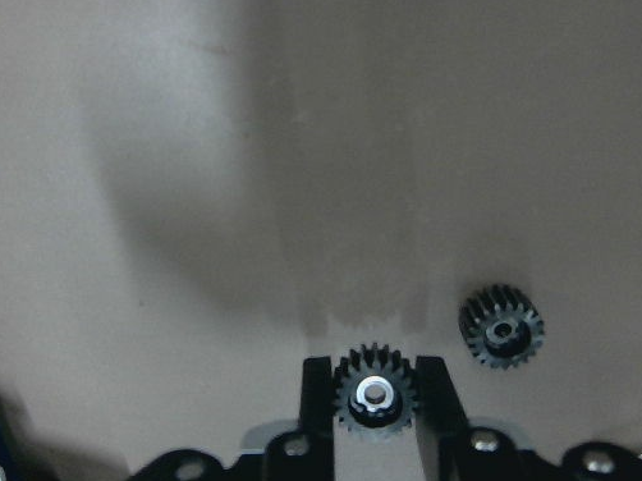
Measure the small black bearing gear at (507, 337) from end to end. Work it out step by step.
Real size ≈ 2.3 cm
Edges: (482, 291), (521, 363)
Size in the image = √((521 - 482)² + (363 - 291)²) = 82 px
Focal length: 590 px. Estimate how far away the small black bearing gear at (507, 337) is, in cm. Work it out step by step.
Depth = focal length × real size / size in the image = 590 × 2.3 / 82 = 16.5 cm
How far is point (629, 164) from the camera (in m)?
0.161
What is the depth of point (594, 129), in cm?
15.7
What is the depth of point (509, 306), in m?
0.163
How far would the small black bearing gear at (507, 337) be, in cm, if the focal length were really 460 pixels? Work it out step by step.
Depth = focal length × real size / size in the image = 460 × 2.3 / 82 = 12.9 cm
